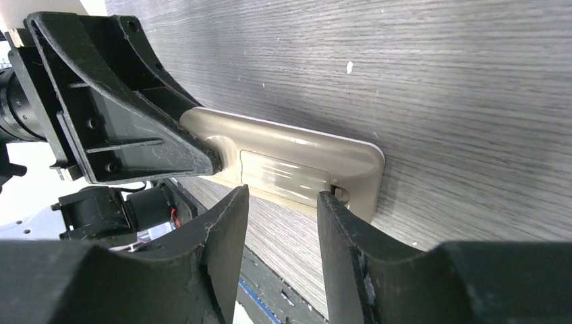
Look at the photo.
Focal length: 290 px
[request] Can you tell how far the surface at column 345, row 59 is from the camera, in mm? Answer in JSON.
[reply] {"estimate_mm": 152}
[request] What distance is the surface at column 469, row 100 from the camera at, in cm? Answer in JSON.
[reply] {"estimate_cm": 11.2}
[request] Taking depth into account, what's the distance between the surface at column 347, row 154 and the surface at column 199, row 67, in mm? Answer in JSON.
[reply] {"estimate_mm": 211}
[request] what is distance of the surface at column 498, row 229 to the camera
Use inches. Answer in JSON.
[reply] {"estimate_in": 4.6}
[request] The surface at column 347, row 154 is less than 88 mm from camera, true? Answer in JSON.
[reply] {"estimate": false}
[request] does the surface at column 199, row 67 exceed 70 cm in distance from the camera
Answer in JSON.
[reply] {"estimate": false}
